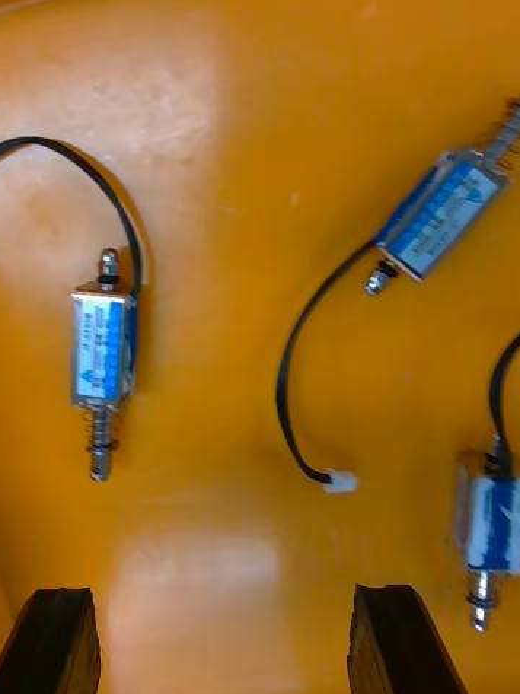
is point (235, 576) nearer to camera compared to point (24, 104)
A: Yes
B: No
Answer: B
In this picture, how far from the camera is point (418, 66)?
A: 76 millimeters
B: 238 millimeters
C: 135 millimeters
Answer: C
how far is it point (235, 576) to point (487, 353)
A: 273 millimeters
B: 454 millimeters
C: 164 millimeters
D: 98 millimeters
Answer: D
